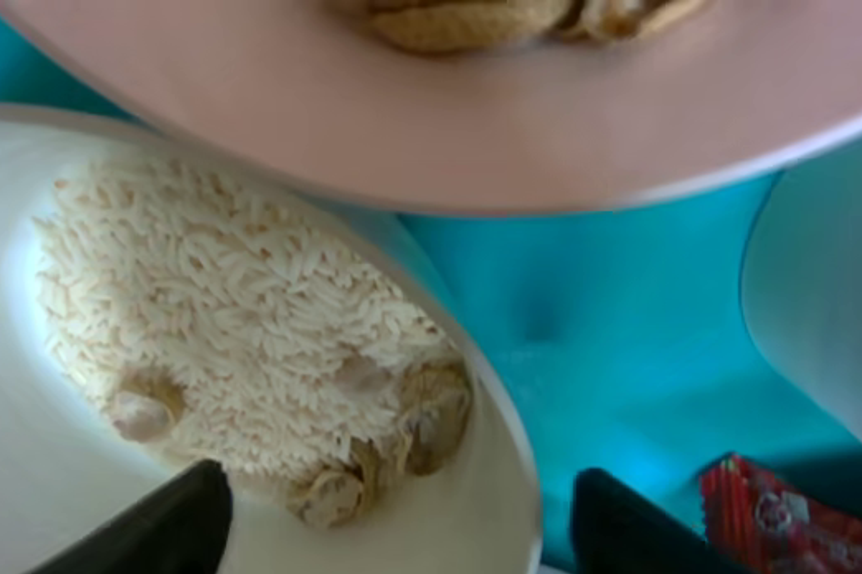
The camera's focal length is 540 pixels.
<question>What's the left-right separation from the fingertips to the bowl @ (7,470)? Use cm.</question>
<answer>8 cm to the left</answer>
<question>How much distance separates the camera from the bowl @ (7,470)? Use cm.</question>
<answer>approximately 11 cm</answer>
